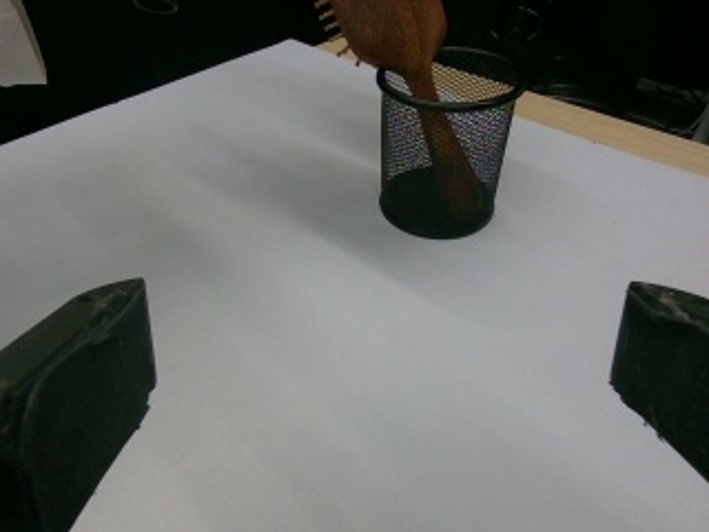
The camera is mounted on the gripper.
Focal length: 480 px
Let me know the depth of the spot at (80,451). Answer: approx. 6.3cm
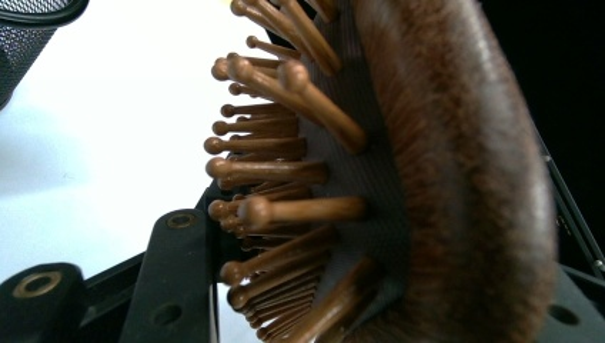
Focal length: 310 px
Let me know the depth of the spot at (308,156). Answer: approx. 9.3cm
